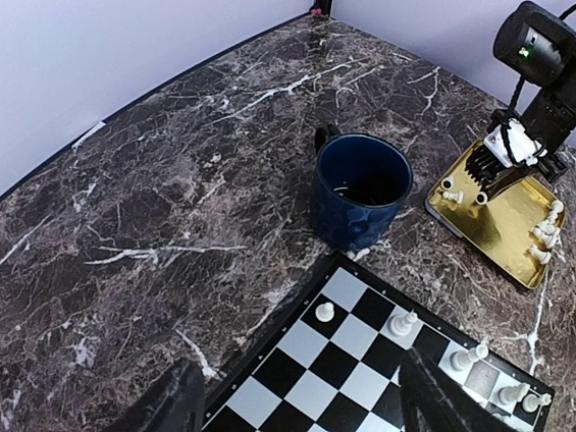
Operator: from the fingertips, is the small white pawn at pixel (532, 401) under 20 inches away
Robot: Yep
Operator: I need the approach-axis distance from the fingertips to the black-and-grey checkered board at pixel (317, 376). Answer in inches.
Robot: Approx. 4.3 inches
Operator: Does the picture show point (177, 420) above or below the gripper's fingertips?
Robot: Below
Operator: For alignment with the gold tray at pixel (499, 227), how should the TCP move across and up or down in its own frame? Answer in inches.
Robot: Right: 9.8 inches / down: 4.3 inches
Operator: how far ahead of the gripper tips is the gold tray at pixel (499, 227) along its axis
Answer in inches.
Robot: Approx. 10.5 inches
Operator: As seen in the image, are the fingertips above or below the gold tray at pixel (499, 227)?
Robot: Below
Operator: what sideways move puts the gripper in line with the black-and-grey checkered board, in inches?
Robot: Right: 0.6 inches
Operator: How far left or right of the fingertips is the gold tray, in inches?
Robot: Right: 9.8 inches
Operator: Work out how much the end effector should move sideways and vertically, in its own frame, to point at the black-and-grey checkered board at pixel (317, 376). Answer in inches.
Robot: Right: 0.6 inches / down: 6.1 inches
